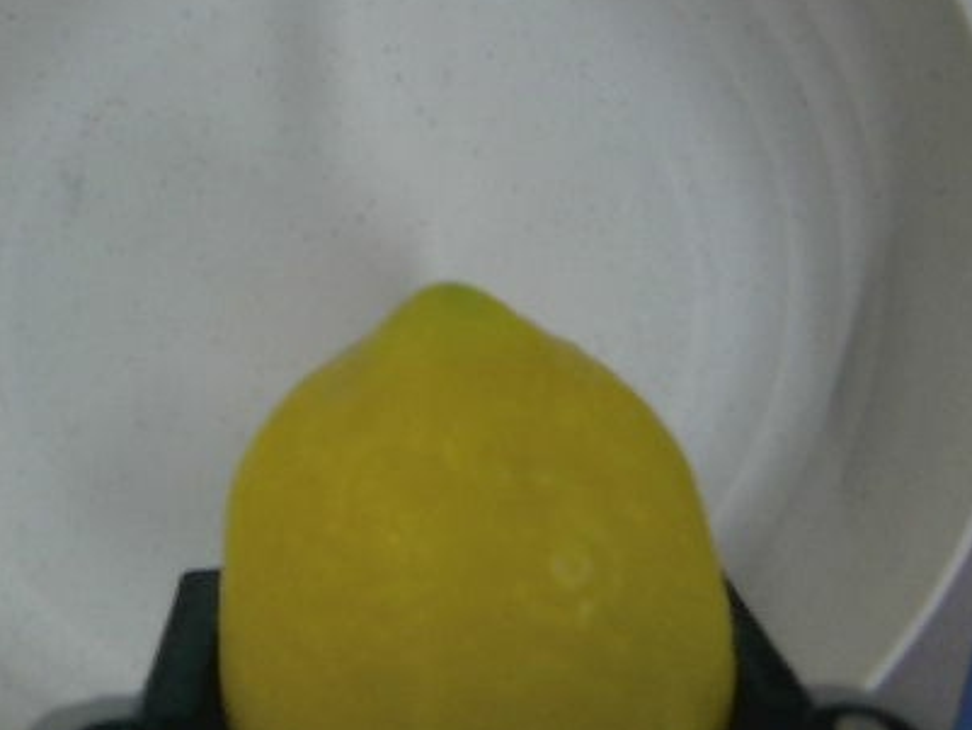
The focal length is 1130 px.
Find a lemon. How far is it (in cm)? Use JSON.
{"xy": [476, 595], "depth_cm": 10.8}
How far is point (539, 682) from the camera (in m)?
0.107
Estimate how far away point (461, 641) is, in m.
0.107
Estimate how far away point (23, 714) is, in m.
0.186
